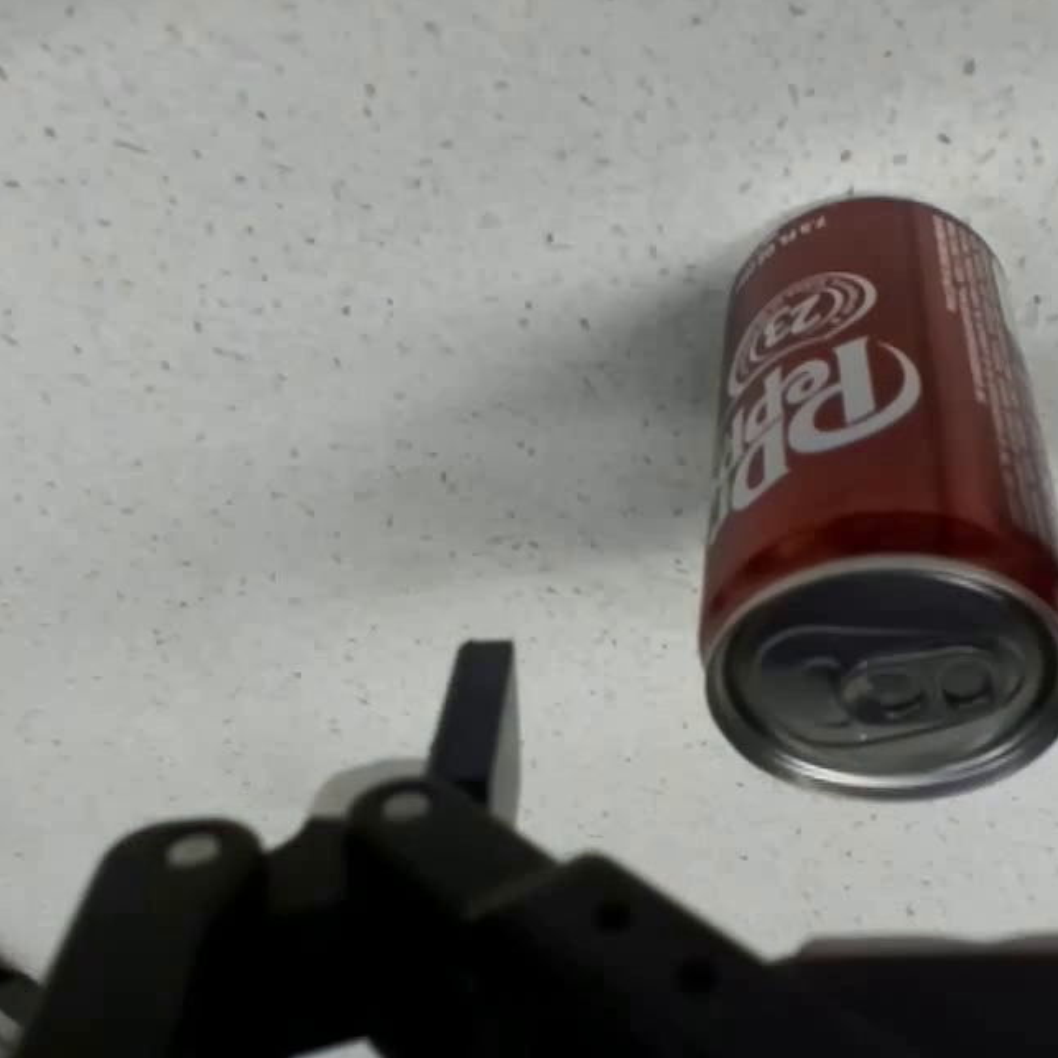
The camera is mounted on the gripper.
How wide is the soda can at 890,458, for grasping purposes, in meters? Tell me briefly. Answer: A grasp on the soda can at 890,458 requires a jaw opening of about 0.05 meters.
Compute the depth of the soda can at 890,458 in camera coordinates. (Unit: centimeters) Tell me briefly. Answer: Seen from the camera, the soda can at 890,458 lies at a depth of 17 centimeters.
